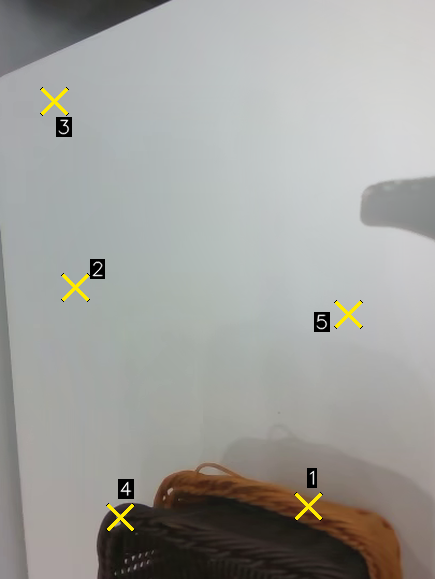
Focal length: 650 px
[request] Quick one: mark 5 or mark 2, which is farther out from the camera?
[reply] mark 2
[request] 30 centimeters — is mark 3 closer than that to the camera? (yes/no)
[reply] No.
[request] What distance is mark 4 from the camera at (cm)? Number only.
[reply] 44.6
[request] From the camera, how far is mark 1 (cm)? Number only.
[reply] 43.8
